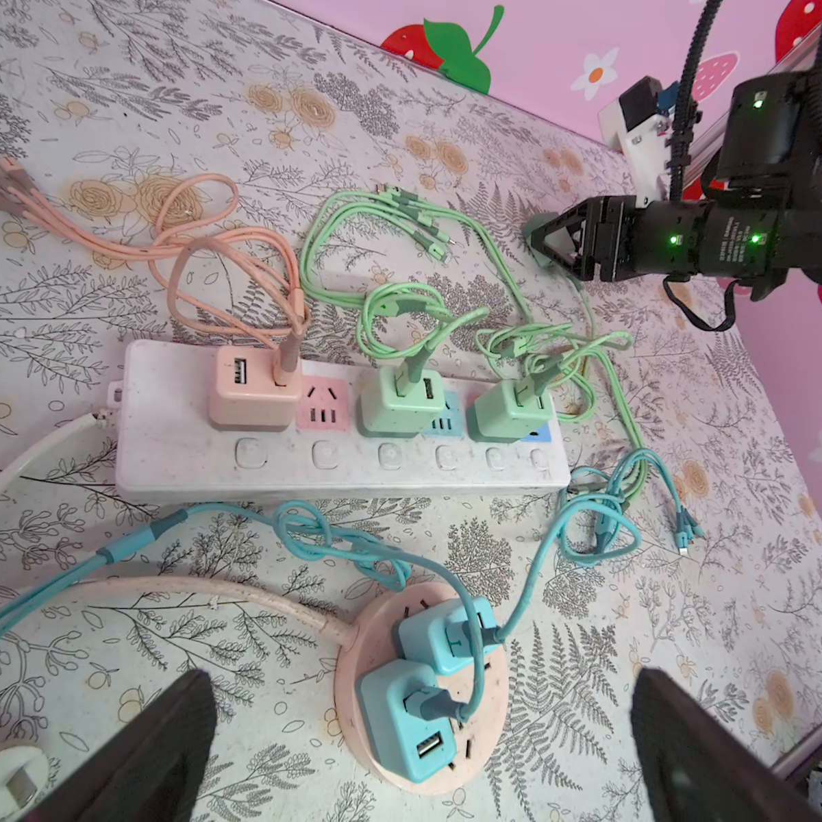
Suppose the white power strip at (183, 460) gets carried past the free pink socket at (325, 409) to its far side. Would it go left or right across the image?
right
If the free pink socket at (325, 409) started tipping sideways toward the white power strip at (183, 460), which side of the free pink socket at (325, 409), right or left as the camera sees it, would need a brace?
left
